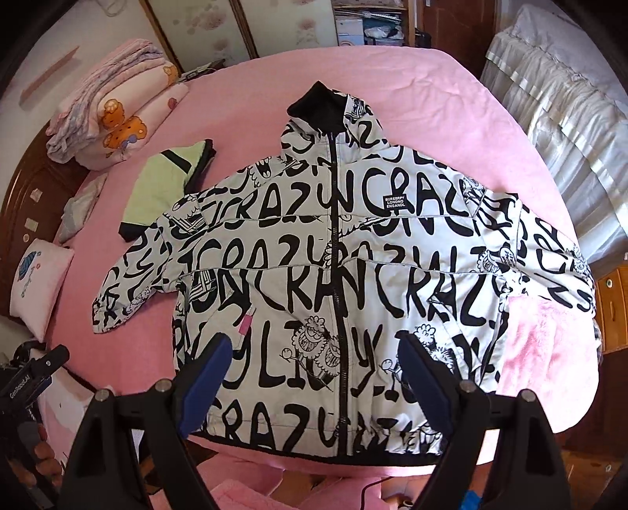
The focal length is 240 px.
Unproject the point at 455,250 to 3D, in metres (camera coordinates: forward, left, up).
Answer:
(0.374, -0.249, 0.034)

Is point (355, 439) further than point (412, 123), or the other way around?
point (412, 123)

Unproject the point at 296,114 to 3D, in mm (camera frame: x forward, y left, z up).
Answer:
(535, 48, 409)

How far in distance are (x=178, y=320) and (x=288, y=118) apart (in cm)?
63.3

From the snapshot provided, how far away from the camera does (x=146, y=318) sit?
0.430m

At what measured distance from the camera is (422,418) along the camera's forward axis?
274 mm

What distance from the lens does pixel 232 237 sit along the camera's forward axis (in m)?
0.449

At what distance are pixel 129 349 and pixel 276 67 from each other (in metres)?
1.316

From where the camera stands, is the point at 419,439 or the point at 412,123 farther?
the point at 412,123

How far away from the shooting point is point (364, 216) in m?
0.447

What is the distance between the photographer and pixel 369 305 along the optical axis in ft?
1.152

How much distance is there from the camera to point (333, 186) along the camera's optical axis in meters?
0.477

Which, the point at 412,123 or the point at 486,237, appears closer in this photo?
the point at 486,237

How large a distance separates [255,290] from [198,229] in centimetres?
20.7

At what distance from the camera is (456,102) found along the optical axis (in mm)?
555

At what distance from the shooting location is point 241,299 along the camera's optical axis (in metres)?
0.411

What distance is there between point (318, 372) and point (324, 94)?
67.4cm

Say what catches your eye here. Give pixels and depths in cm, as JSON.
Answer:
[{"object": "black-and-white lettered jacket", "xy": [338, 275], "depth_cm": 40.0}, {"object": "pink bed", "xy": [243, 79], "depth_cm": 88.6}]
